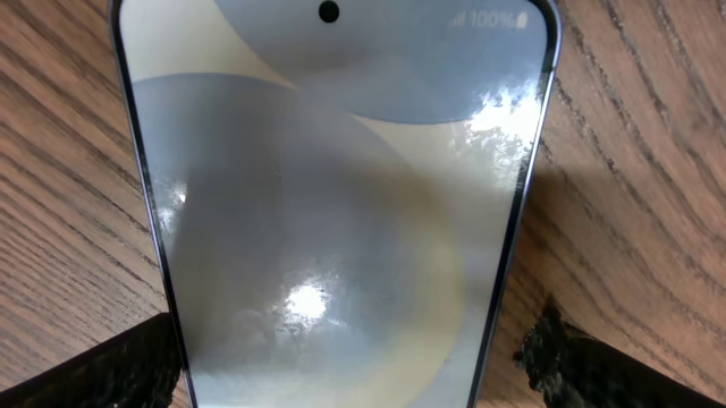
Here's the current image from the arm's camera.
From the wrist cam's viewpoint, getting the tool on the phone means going up.
